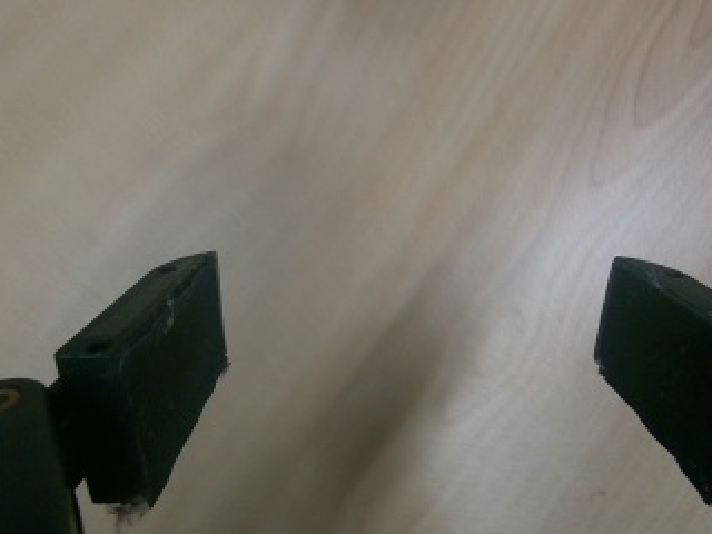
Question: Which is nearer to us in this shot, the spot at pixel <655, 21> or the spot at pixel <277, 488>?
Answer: The spot at pixel <277, 488>.

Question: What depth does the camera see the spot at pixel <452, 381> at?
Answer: 15.7 cm.

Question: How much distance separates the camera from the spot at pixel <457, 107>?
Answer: 17.1 cm.

